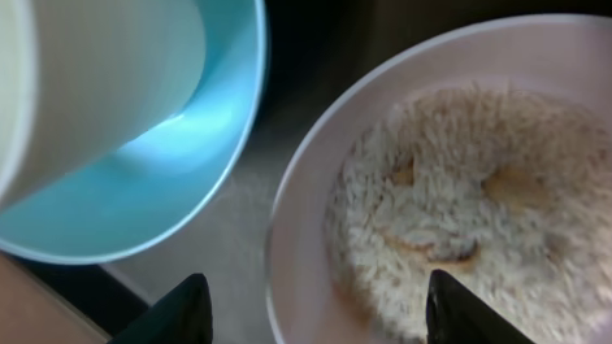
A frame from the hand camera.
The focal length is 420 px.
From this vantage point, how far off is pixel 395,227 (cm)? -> 13.9 cm
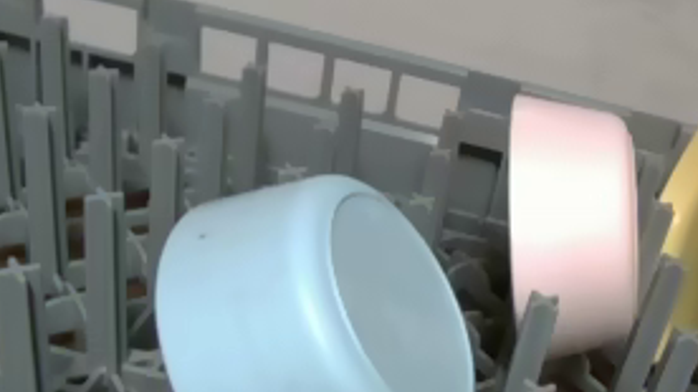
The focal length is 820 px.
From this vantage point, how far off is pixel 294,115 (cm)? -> 50.8 cm
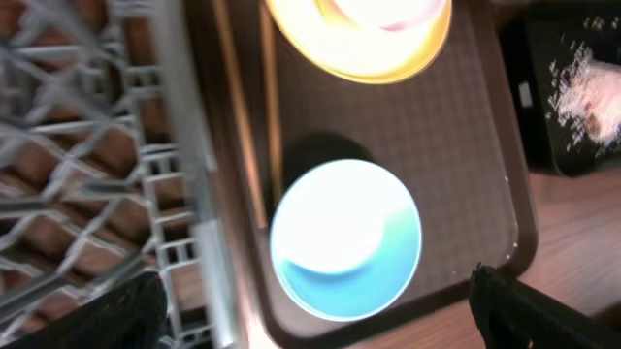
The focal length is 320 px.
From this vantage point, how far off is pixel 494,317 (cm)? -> 7.7 cm
